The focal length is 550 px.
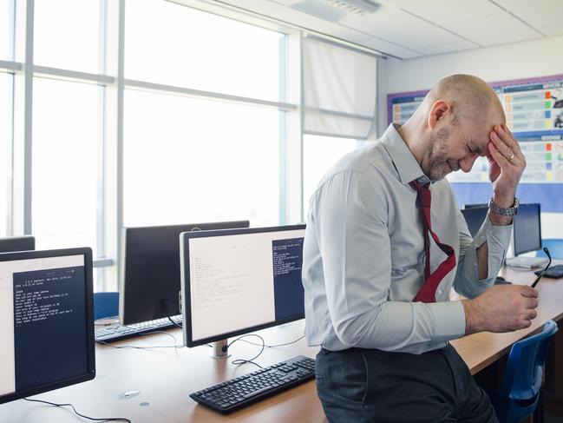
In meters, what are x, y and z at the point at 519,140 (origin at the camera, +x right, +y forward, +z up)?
(2.25, 5.18, 0.67)

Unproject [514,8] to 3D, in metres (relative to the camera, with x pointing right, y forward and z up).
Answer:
(1.76, 4.14, 1.53)

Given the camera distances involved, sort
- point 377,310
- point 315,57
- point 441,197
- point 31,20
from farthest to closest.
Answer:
point 315,57 → point 31,20 → point 441,197 → point 377,310

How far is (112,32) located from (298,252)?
2.57 m

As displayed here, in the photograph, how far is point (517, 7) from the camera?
412cm

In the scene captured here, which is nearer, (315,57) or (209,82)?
(209,82)

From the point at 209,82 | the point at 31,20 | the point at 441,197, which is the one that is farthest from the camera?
the point at 209,82

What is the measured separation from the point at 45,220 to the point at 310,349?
233cm

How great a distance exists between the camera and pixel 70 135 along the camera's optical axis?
12.1 feet

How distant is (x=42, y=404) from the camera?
56.7 inches

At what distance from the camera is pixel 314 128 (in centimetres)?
528

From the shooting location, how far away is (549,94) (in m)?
4.99

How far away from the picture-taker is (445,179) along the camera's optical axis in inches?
65.5

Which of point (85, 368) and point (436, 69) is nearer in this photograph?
point (85, 368)

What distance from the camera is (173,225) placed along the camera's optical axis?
6.53 feet

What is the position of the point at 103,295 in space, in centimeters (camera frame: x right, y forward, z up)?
(-84, 258, -40)

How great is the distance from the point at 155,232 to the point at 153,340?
43 cm

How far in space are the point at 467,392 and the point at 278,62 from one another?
4179 mm

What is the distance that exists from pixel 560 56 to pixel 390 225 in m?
4.43

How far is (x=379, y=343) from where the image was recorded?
1269 mm

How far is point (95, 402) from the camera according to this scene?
1.46 m

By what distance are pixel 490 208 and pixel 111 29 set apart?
3024 millimetres

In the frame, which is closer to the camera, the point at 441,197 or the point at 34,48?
the point at 441,197
